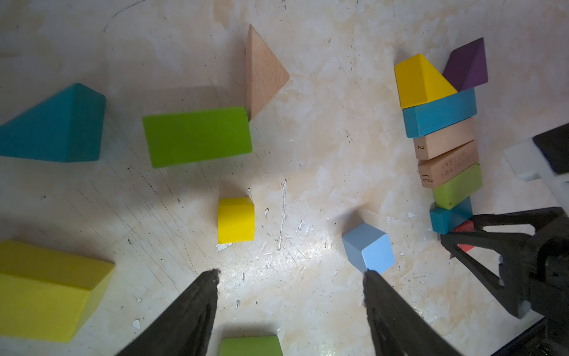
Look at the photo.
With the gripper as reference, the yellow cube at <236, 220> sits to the left.
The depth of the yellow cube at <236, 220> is fourteen centimetres.
